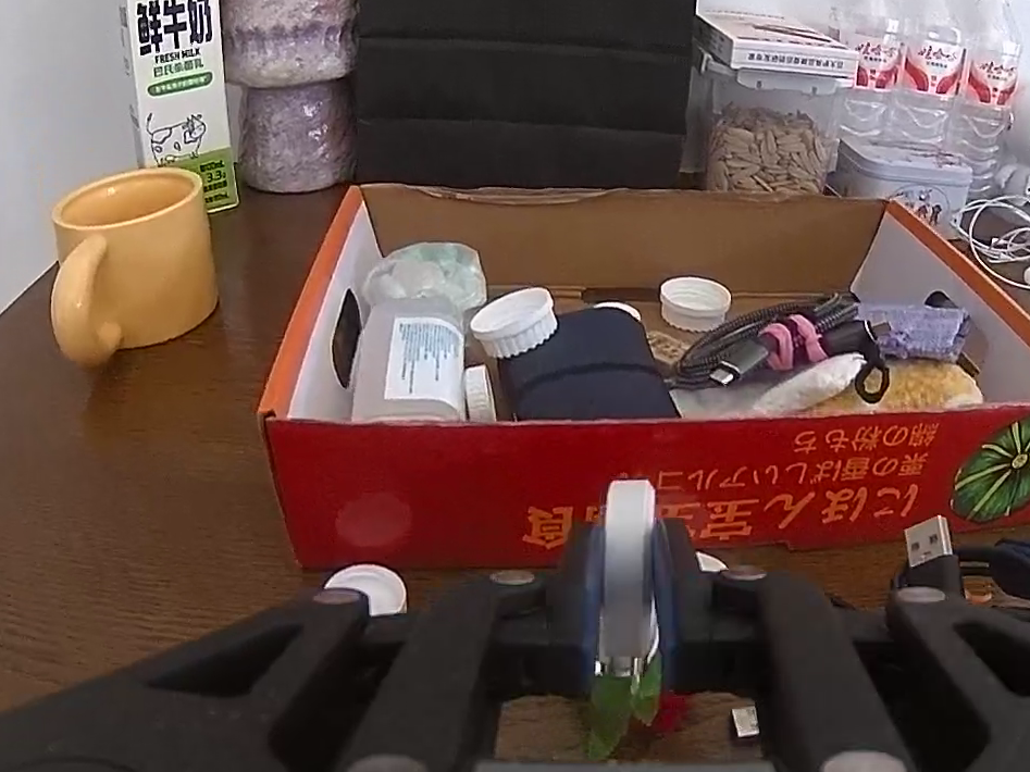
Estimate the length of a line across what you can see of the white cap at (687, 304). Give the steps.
Real size: about 4.0 cm
Opposite edges: (661, 304), (730, 304)
Size in the image = 730 - 661 = 69 px
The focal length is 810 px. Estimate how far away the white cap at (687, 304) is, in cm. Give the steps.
Depth = focal length * real size / size in the image = 810 * 4.0 / 69 = 47.0 cm
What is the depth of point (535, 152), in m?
0.616
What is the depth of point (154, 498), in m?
0.304
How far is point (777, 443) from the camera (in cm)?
27.9
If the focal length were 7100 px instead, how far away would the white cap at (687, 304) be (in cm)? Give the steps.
Depth = focal length * real size / size in the image = 7100 * 4.0 / 69 = 411.6 cm
